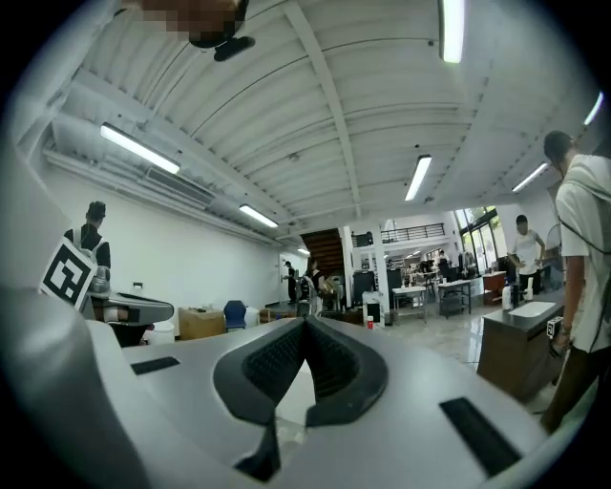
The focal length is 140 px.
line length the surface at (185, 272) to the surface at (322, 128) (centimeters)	341
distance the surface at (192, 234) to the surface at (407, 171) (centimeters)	436
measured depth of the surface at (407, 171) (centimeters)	205
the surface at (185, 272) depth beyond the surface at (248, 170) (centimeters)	35
